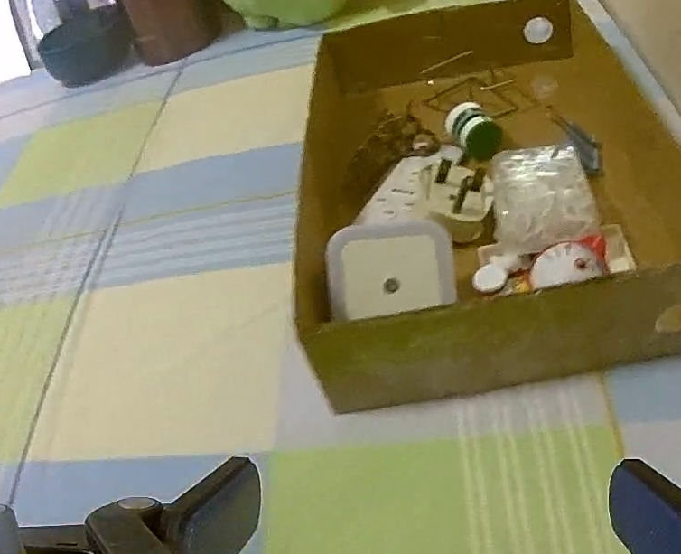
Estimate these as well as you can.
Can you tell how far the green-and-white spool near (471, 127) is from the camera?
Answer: 45.3 centimeters
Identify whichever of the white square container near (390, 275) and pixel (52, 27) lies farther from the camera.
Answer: Pixel (52, 27)
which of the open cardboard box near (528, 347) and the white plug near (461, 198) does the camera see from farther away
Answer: The white plug
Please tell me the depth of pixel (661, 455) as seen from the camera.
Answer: 28.1 centimeters
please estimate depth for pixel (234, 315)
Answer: 42.4 centimeters
